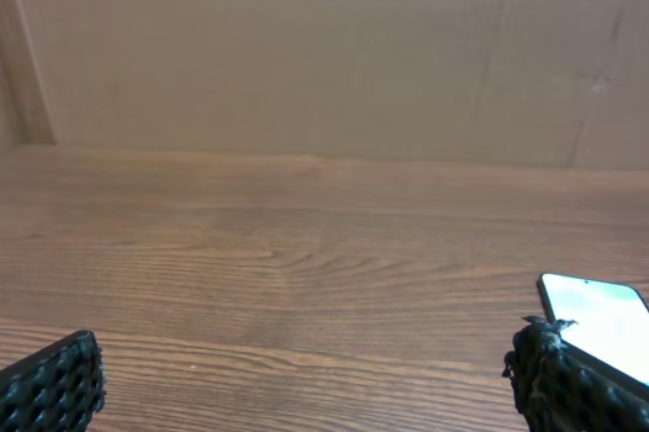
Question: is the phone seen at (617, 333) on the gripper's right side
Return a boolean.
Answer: True

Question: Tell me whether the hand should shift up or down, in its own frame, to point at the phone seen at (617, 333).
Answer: Down

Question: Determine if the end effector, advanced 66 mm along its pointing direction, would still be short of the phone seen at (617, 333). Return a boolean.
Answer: True

